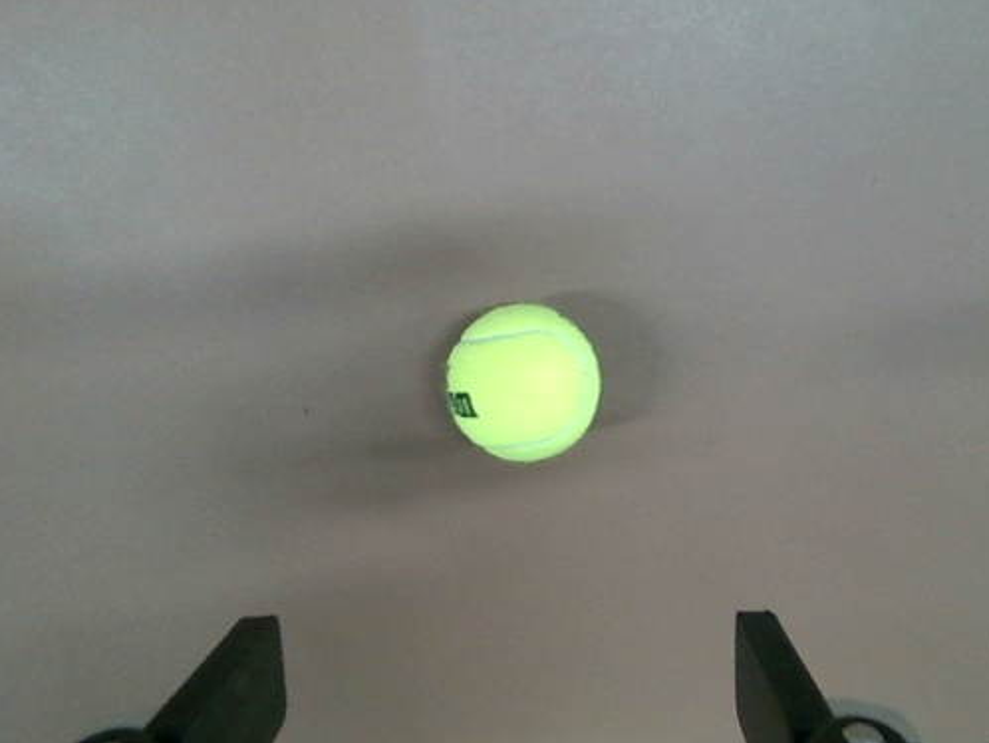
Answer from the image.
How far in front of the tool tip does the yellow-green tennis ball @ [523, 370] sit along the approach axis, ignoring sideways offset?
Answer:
Something like 5.8 inches.
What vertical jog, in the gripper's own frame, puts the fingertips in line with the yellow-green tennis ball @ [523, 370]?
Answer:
The gripper should go 1.3 inches up.
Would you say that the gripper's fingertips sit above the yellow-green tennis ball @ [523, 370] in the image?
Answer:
No.
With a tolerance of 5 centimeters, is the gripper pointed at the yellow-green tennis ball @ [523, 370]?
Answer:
Yes
